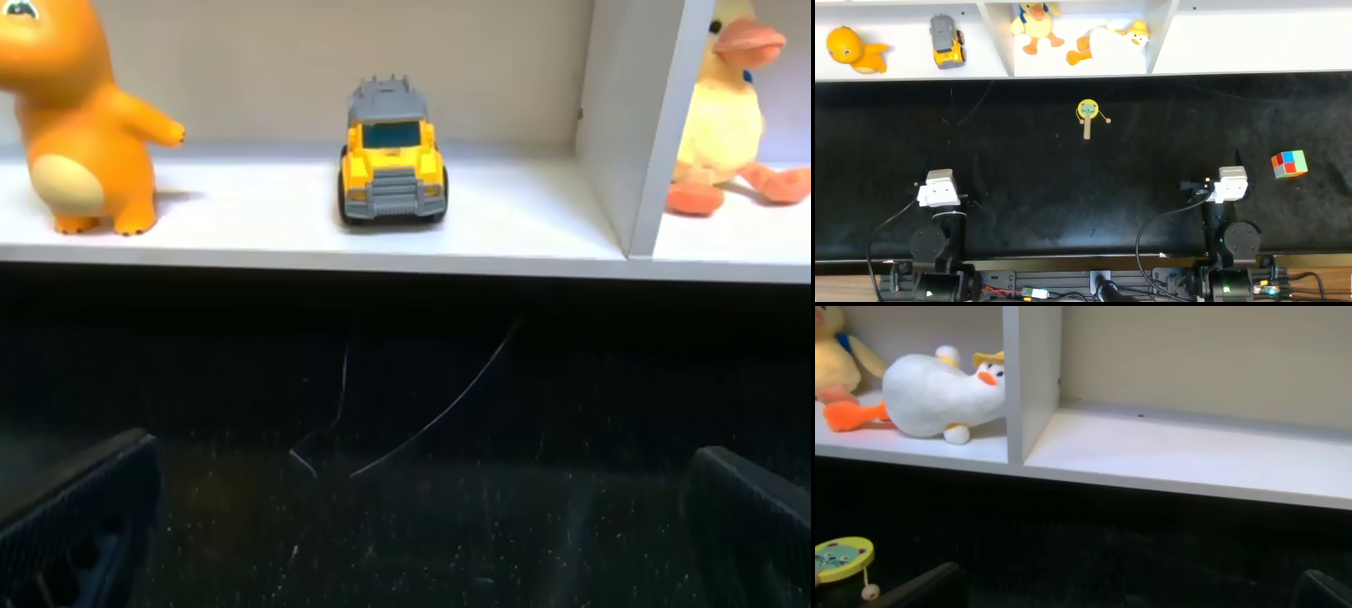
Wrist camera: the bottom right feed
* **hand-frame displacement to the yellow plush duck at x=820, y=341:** left 33 cm, up 2 cm and forward 30 cm
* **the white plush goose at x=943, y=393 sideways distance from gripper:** left 17 cm
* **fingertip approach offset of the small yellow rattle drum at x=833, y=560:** 13 cm
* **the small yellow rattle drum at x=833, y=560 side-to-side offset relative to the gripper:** left 25 cm
